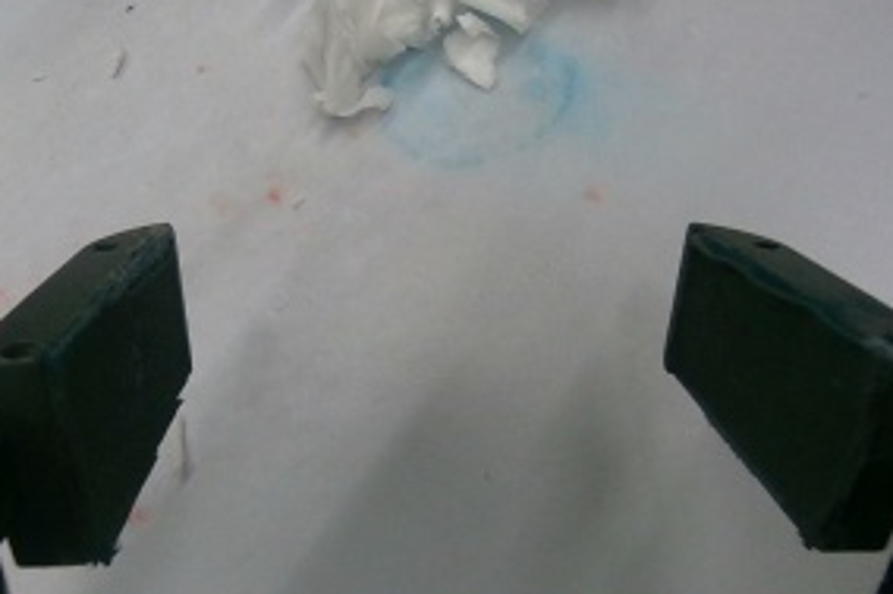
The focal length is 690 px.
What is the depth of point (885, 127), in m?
0.128
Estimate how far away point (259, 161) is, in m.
0.165
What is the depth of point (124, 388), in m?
0.089
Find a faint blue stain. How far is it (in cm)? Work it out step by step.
Location: (460, 127)
Edges: (386, 117), (595, 91)
Span in pixels = √((595 − 386)² + (117 − 91)²) = 211 px
True span ≈ 4.7 cm
Distance from the camera = focal length × true span ÷ span in pixels = 690 × 4.7 ÷ 211 = 15.4 cm
